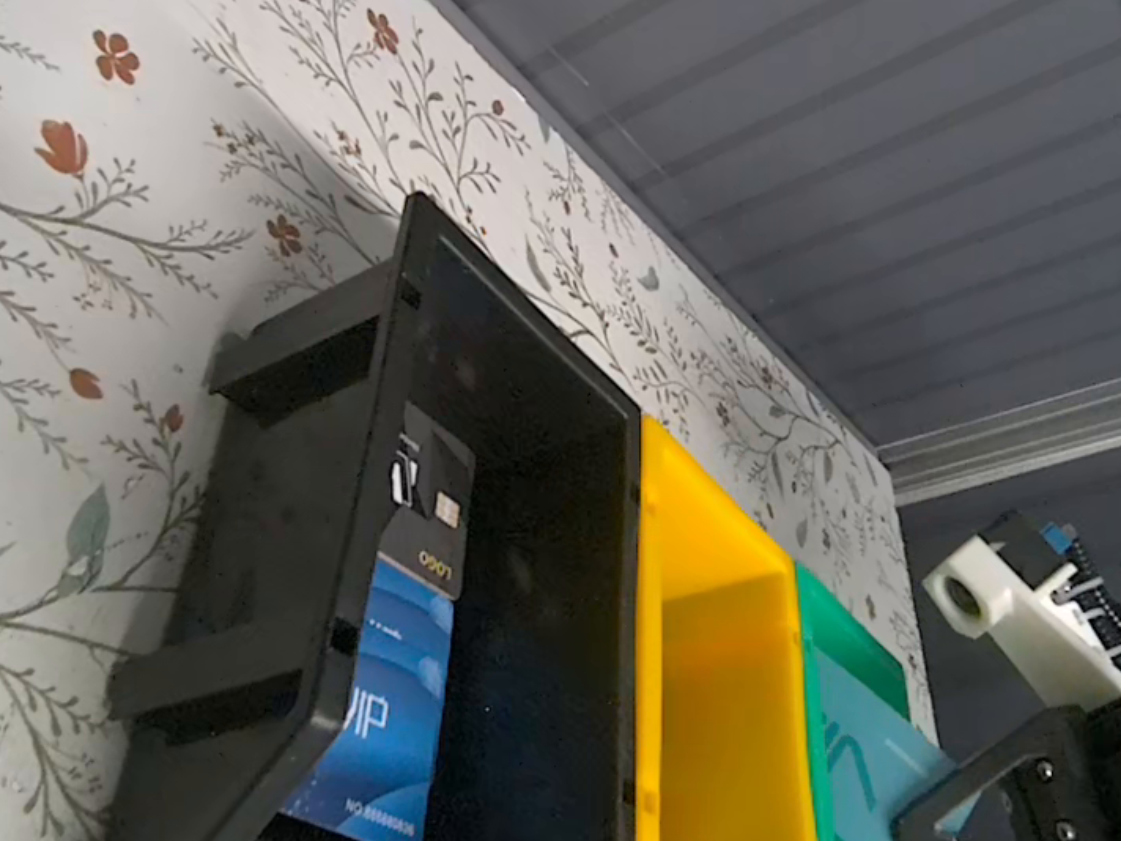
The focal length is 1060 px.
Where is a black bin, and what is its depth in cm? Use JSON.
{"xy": [263, 677], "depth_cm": 22.5}
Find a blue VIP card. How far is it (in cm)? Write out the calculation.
Location: (358, 796)
Opposite edges: (349, 836), (440, 596)
Span in pixels = √((440 − 349)² + (836 − 596)²) = 257 px
Real span ≈ 7.1 cm
Distance from the camera = focal length × real span ÷ span in pixels = 1060 × 7.1 ÷ 257 = 29.3 cm
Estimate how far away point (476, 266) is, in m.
0.305
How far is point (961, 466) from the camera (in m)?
0.862
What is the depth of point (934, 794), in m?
0.409
